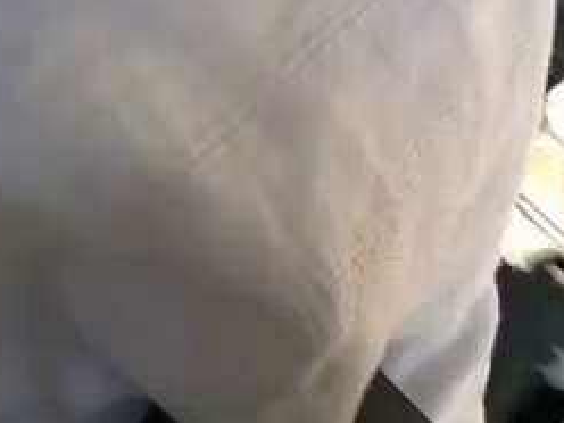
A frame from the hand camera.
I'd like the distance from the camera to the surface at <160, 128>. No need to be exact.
8 cm

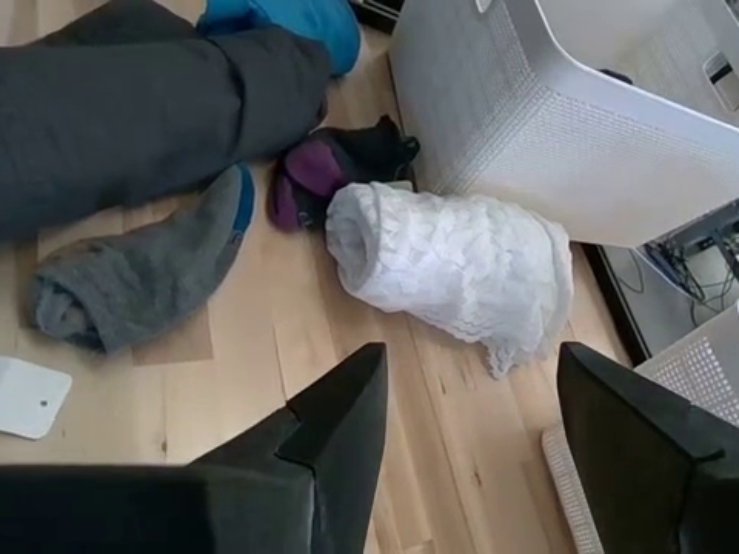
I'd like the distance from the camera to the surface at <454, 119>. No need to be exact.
43 cm

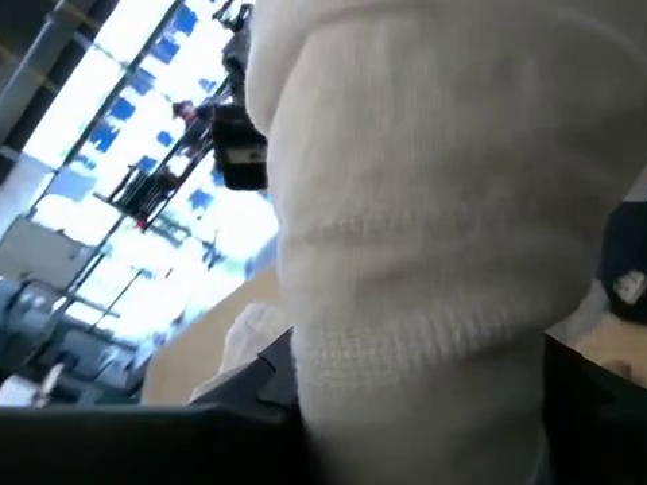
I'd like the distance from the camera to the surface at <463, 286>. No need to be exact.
6 cm

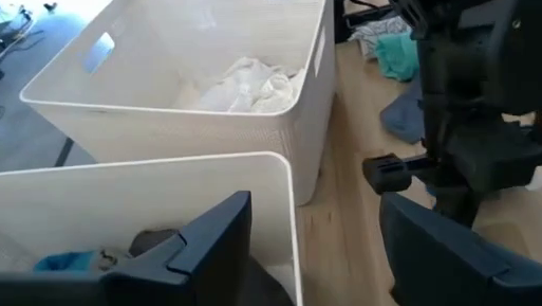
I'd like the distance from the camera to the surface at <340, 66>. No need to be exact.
68 cm

